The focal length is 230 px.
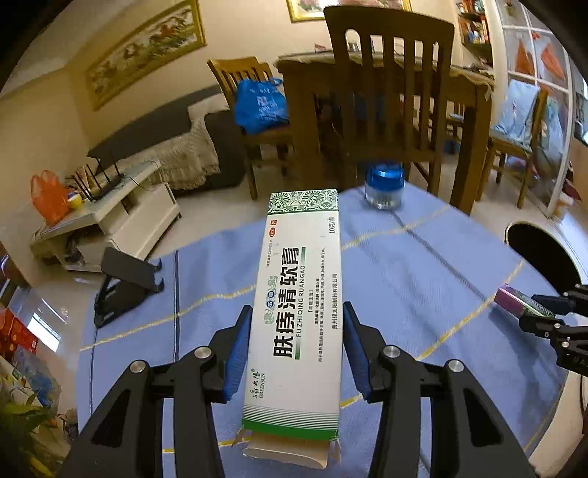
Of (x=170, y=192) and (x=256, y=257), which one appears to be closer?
(x=256, y=257)

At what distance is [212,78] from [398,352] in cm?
256.9

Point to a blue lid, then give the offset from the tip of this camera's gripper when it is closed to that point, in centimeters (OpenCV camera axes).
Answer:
[384,185], offset (13.6, -13.8, 18.4)

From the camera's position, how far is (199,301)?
25.1cm

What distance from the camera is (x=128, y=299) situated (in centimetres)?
26.0

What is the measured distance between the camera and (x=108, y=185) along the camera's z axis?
2.966ft

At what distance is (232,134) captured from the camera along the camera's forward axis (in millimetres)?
1338

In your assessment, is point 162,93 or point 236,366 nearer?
point 236,366

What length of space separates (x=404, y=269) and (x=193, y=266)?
0.280 metres

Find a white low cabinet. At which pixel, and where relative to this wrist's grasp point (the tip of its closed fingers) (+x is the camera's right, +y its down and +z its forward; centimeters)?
(110,220), offset (-97.6, -20.9, 74.8)

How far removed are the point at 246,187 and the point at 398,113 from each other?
119.9 centimetres

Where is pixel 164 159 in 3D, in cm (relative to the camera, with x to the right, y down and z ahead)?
(-100.7, -72.1, 141.5)

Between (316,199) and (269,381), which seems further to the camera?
(316,199)

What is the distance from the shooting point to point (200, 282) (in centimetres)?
27.5

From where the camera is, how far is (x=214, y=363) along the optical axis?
0.072 metres

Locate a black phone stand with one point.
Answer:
(121, 283)

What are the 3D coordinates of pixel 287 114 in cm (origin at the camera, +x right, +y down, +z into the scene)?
(-4.7, -78.6, 110.2)

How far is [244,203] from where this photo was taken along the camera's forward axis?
1.392 metres

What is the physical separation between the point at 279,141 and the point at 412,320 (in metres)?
1.066

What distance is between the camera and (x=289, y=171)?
5.343ft
